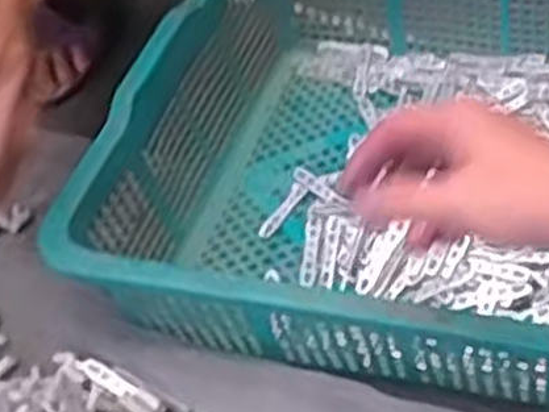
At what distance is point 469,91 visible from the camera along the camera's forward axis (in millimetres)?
826

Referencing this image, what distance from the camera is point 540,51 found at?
0.830 meters

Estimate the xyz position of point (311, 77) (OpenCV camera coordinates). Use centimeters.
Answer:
(3.5, -11.9, 90.7)

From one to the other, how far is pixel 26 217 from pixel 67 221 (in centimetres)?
18.7

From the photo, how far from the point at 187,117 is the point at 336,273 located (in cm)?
17.9

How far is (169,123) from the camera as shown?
2.562ft

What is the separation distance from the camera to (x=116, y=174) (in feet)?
2.352

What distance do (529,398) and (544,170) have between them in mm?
305

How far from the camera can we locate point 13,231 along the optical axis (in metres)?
0.854

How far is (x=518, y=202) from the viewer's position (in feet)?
1.230

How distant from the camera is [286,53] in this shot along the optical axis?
915mm

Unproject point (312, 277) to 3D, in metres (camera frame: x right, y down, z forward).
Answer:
(0.030, 0.053, 0.741)

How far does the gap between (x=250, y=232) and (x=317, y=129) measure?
0.120m

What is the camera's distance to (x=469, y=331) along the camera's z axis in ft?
1.836

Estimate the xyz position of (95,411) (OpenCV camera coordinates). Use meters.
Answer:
(-0.116, 0.137, 0.704)

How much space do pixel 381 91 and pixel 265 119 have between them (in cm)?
10.6

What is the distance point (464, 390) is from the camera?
0.656 m

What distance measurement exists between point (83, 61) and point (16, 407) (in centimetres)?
37.0
